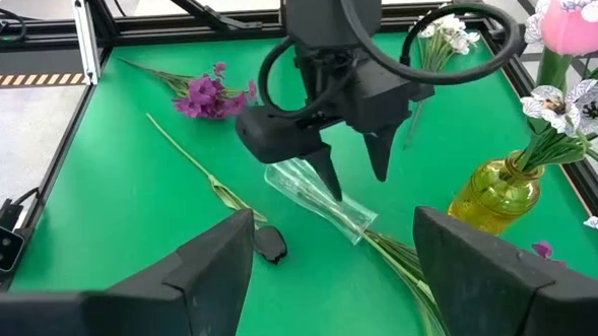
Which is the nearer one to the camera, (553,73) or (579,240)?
(553,73)

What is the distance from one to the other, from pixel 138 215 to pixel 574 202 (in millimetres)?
582

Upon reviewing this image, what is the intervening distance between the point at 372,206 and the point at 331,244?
0.253 ft

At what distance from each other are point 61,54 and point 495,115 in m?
0.807

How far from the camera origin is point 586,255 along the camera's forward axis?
39.5cm

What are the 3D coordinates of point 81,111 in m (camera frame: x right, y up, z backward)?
(-0.365, 0.096, -0.548)

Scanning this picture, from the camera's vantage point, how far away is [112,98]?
567mm

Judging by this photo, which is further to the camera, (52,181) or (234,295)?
(52,181)

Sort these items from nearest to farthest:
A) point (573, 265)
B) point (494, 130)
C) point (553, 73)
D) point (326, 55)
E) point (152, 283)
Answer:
point (152, 283), point (553, 73), point (326, 55), point (573, 265), point (494, 130)

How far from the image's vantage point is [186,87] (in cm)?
56.9

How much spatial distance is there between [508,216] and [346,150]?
0.737 ft

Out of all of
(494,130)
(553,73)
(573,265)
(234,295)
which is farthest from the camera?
(494,130)

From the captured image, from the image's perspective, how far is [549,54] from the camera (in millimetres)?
181

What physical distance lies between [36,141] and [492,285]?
64.4 centimetres

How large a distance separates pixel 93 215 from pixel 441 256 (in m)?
0.471

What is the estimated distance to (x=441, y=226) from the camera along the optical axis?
87 millimetres

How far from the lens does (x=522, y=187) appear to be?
12.69 inches

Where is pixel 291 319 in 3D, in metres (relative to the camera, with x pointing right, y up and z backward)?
(-0.008, -0.165, -0.359)

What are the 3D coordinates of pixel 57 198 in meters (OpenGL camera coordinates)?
(-0.337, -0.043, -0.454)

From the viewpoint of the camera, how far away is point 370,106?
25.0cm

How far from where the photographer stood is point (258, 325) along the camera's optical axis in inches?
14.04

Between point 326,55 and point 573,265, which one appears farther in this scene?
point 573,265

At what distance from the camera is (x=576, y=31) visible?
15.4 cm
